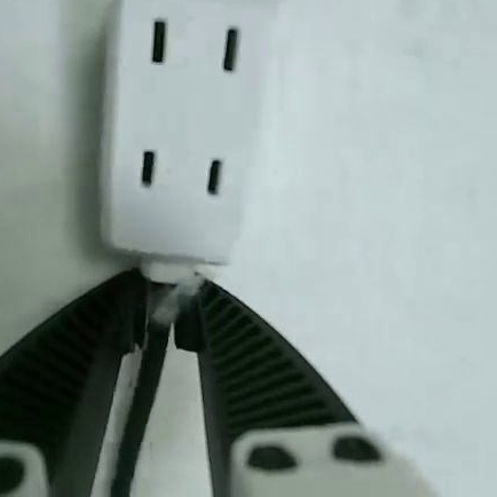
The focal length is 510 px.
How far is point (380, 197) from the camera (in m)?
0.114
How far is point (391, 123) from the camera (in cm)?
11.0
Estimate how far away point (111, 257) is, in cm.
11.8
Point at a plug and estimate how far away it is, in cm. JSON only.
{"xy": [189, 49], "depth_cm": 9.1}
